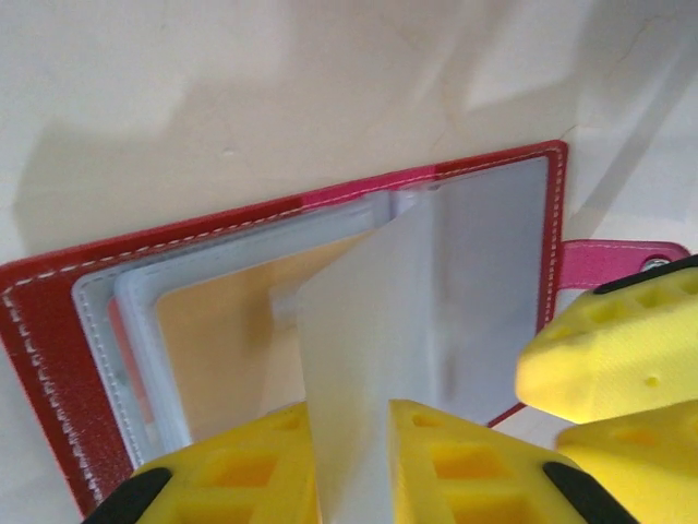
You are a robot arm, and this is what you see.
the surface at (72,206) camera depth	7.4 cm.
camera range to the orange card at (218,328)	8.9 cm.
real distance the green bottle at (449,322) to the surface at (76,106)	Can't see any green bottle.
